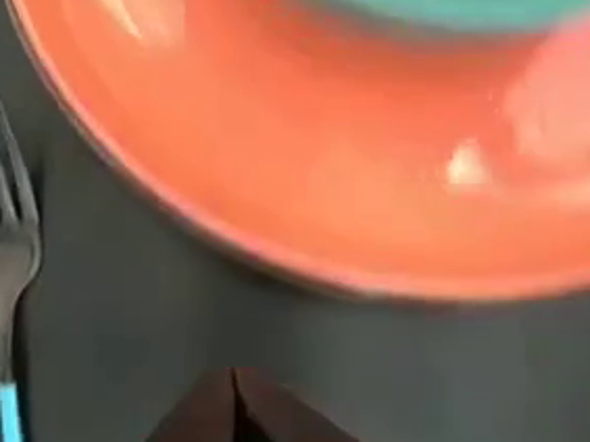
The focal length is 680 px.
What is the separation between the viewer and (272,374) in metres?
0.214

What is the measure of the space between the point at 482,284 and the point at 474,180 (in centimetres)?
3.2

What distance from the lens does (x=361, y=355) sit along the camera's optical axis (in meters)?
0.216

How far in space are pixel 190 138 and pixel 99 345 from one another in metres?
0.072

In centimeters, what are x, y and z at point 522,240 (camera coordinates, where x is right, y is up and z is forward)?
(6.1, -0.6, 20.2)

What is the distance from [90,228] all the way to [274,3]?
9.0 centimetres

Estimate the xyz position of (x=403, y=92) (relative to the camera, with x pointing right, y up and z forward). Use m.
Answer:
(0.031, 0.038, 0.215)

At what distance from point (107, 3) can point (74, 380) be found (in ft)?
0.391

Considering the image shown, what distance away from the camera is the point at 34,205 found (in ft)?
0.696

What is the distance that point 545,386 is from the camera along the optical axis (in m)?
0.219

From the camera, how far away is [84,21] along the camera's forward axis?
0.201m

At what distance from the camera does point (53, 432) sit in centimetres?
20.6

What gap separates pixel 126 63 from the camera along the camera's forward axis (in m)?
0.203

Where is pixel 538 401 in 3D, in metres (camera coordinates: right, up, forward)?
(0.072, -0.055, 0.219)

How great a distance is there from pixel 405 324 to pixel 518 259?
0.127 ft

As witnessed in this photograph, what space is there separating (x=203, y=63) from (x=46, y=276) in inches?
3.32

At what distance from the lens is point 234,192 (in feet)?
0.660

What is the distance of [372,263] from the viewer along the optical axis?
0.197 meters
